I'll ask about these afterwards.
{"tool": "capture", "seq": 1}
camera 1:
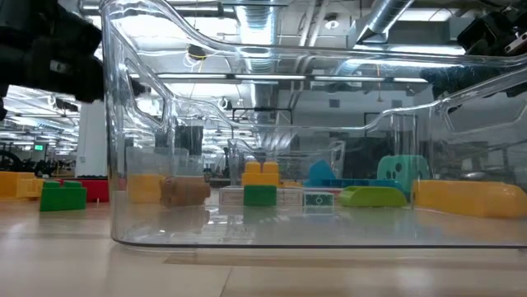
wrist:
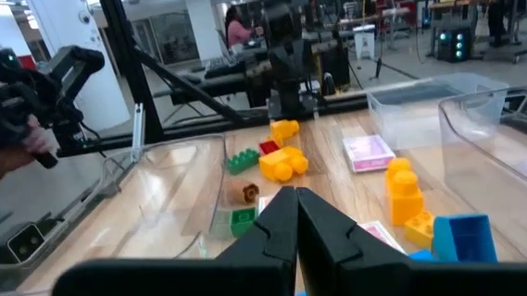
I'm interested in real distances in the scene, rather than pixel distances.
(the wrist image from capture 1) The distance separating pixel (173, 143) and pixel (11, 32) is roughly 557 cm.
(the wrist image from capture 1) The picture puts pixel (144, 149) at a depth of 73 cm.
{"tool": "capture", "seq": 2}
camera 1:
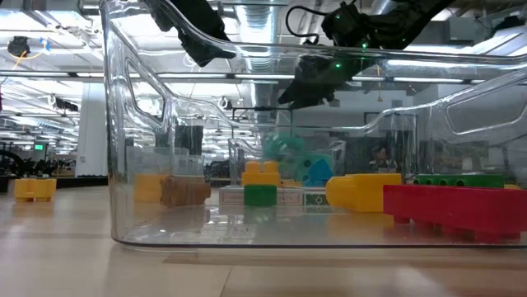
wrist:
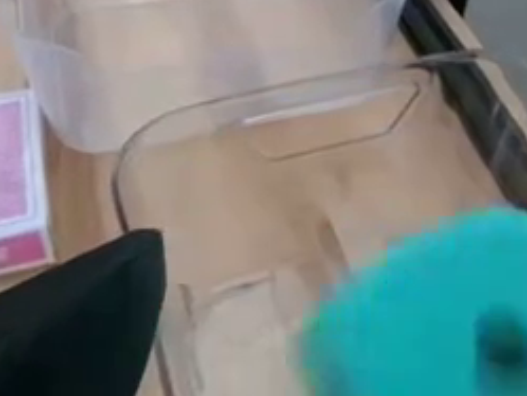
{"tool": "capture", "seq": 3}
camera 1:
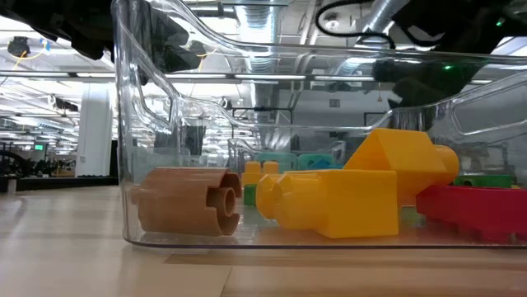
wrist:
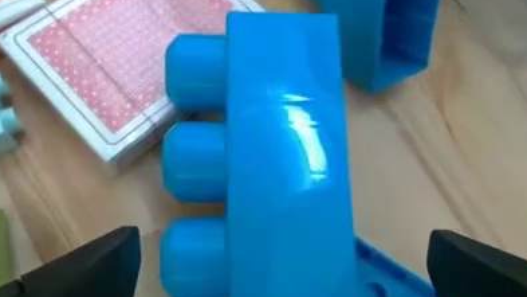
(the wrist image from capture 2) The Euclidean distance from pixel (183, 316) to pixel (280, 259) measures 5 cm.
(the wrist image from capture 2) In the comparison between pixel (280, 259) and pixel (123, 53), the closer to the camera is pixel (280, 259).
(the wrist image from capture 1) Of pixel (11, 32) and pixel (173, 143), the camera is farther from pixel (11, 32).
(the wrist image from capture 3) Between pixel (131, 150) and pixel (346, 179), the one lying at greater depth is pixel (131, 150).
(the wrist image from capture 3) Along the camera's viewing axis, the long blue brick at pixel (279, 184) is 13 cm out.
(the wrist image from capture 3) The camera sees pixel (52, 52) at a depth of 16 cm.
